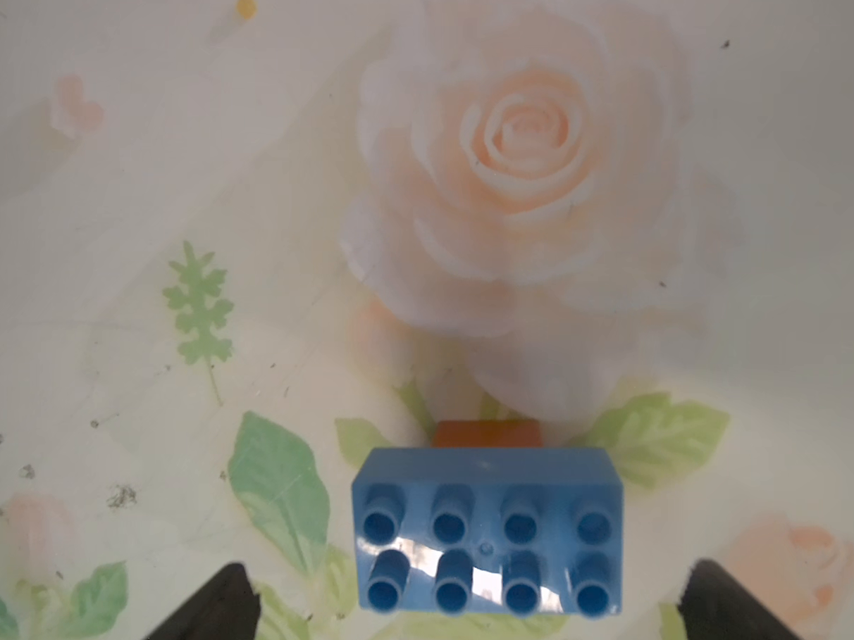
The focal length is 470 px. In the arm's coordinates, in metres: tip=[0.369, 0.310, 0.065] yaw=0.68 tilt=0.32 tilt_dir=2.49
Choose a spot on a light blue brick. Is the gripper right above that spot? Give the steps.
Light blue brick: pixel (485, 549)
Spot straight below the gripper: (476, 534)
Error right in the image ≈ 0.002 m
Error up in the image ≈ -0.003 m
Image right, in the arm's axes = (cos(yaw), sin(yaw)) = (cos(0.68), sin(0.68)) = (0.778, 0.629)
Image up, in the arm's axes = (-sin(yaw), cos(yaw)) = (-0.629, 0.778)
Move = error right × image right + error up × image up = 0.002 × (0.778, 0.629) + (-0.003) × (-0.629, 0.778) = (0.003, -0.001) m
Target = tip + move = (0.369, 0.310) + (0.003, -0.001) = (0.372, 0.309) m
Length of the move = √(0.003² + (-0.001)²) = 0.003 m
Lined up (within 0.02 m)? 0.003 < 0.02, so yes
